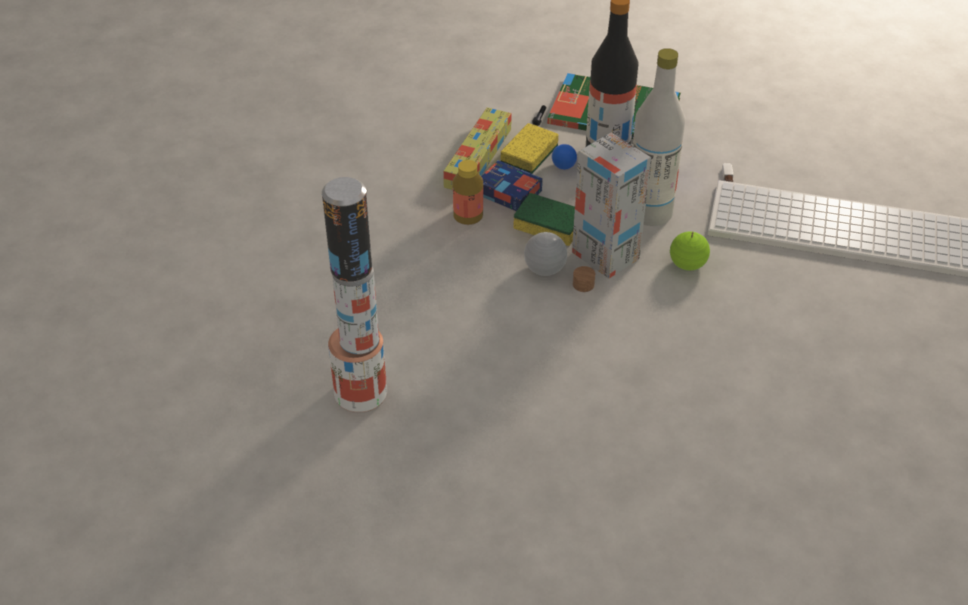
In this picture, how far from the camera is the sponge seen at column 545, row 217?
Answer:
2.05 meters.
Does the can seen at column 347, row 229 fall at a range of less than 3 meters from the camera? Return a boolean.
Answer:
True
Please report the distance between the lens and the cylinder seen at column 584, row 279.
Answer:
1.96 meters.
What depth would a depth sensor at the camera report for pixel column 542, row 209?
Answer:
2.06 meters.
